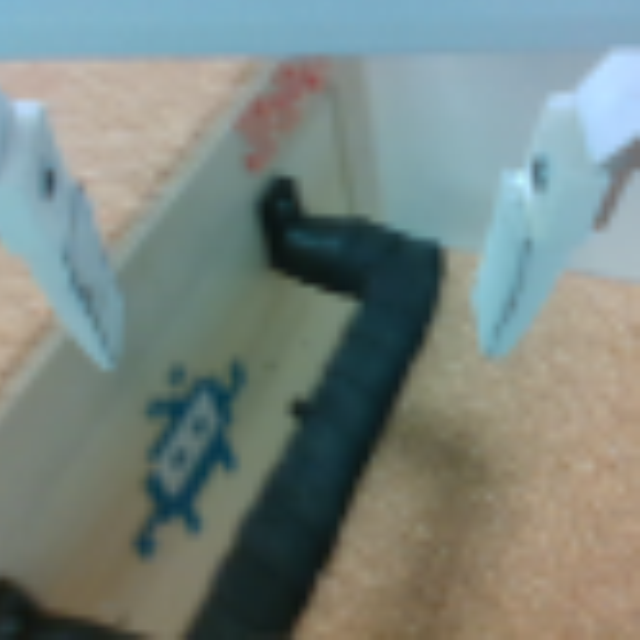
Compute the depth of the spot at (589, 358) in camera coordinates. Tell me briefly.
The camera is separated from the spot at (589, 358) by 0.466 metres.
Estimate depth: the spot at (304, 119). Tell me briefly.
In camera coordinates, the spot at (304, 119) has a depth of 0.344 metres.
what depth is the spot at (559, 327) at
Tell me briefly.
The spot at (559, 327) has a depth from the camera of 0.484 metres.
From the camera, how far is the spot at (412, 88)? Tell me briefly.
From the viewpoint of this photo, the spot at (412, 88) is 0.464 metres away.
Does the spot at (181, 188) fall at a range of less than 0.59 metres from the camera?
Yes.
